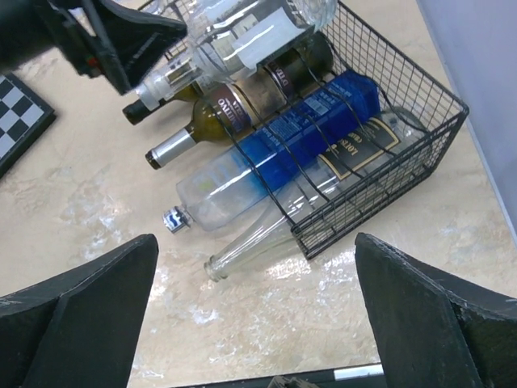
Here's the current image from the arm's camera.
Relative to the gripper, the bottle near x=223, y=189 is on the left.
Along the tool axis, the bottle near x=223, y=189 sits beyond the tool tip by 0.219 metres.
